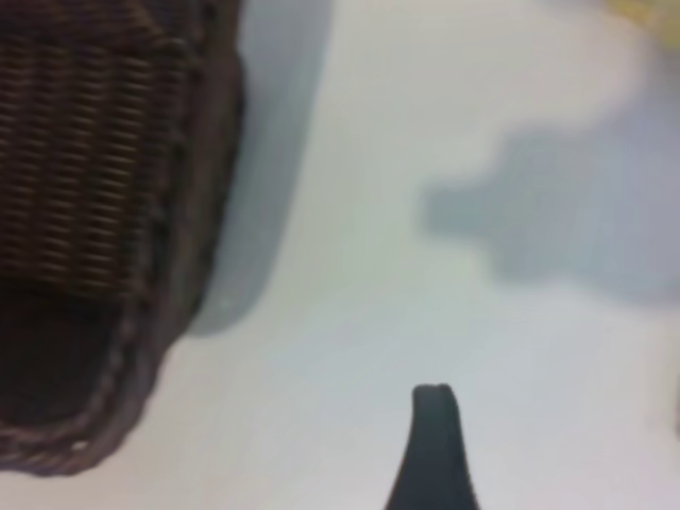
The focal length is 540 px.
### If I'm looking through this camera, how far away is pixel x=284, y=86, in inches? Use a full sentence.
The z-distance from the camera to pixel x=284, y=86 is 9.6 inches.

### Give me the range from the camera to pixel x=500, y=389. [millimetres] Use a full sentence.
In camera coordinates, pixel x=500, y=389 has a depth of 210 millimetres.

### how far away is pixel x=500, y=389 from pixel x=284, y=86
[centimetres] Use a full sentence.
In the real scene, pixel x=284, y=86 and pixel x=500, y=389 are separated by 15.6 centimetres, point to point.

